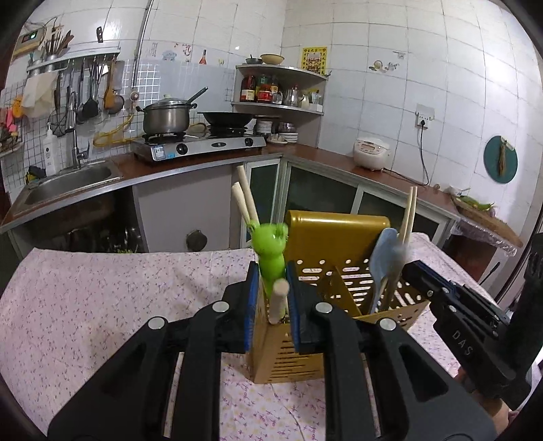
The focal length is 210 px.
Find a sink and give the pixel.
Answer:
(68, 180)

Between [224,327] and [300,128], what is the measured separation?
1.921 m

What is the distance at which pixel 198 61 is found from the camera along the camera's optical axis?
1.106 metres

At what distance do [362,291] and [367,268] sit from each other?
31mm

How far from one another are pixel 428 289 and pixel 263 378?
0.572 ft

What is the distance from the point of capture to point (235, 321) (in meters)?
0.075

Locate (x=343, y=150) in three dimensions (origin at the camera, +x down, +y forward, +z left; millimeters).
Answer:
(-539, 1595, -595)

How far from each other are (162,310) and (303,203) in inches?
47.76

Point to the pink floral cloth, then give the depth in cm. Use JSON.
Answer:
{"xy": [102, 305], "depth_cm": 20.4}

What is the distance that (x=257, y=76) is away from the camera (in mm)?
1430

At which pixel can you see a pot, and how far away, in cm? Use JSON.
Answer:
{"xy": [166, 117], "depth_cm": 81.2}

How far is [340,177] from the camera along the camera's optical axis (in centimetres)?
109.8

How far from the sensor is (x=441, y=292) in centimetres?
11.2

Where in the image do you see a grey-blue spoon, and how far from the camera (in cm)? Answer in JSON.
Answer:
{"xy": [385, 261], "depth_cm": 18.9}

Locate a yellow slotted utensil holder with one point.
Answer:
[343, 282]

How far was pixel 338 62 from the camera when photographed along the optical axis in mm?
1333

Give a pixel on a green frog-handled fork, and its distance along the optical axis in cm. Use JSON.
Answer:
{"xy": [270, 251], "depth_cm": 11.2}

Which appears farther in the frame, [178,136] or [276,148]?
[276,148]

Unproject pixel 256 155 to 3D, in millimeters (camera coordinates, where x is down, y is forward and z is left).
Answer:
(-339, 1129, 82)

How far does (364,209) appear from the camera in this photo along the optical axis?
1.076 m

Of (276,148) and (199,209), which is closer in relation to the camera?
(199,209)

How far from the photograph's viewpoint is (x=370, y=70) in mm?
1210
